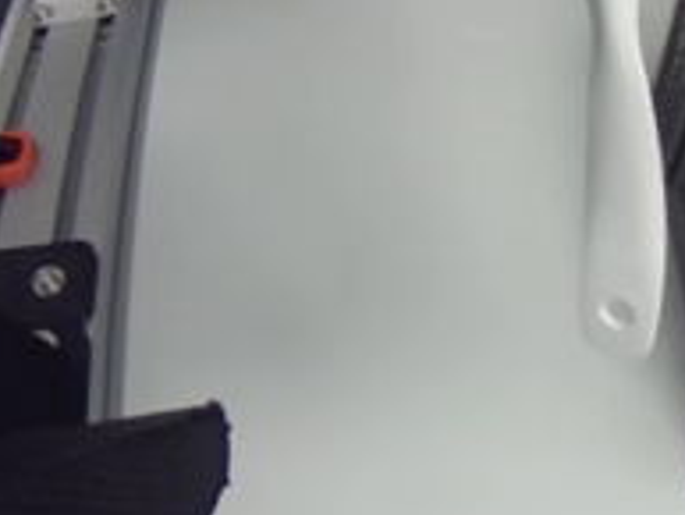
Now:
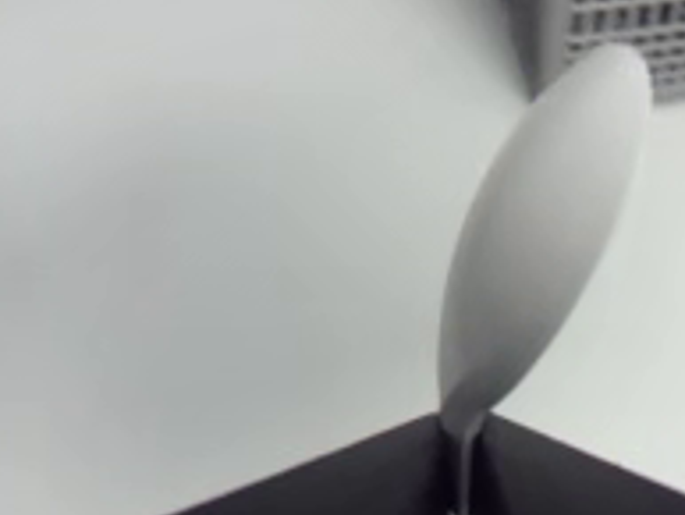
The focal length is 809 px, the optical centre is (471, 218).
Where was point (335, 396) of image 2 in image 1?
out of view
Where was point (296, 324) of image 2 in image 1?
out of view
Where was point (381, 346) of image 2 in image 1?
out of view
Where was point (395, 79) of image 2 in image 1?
[603, 436]
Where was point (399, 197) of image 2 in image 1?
out of view
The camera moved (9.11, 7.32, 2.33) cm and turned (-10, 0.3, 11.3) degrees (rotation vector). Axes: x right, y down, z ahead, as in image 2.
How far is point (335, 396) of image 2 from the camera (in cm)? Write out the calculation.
Same point in image 1: out of view, so can't triangulate
Depth by eye ≈ 25.0 cm
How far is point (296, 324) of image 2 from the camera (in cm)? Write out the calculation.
Same point in image 1: out of view, so can't triangulate
Depth by eye ≈ 26.1 cm
